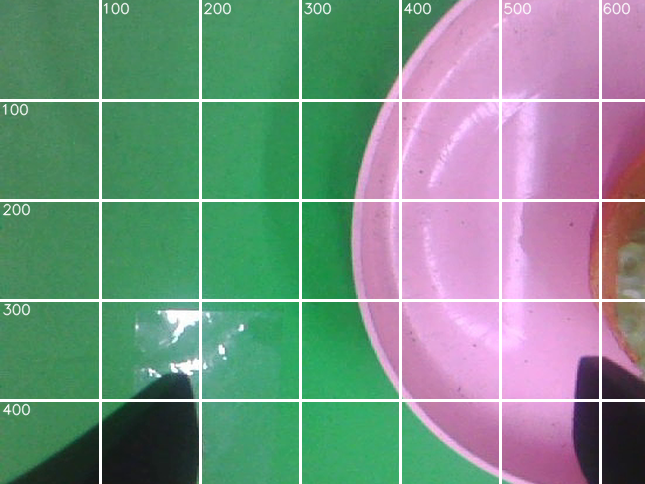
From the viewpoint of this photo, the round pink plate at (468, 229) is twenty-two centimetres away.
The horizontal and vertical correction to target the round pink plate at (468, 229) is four centimetres right and zero centimetres up.
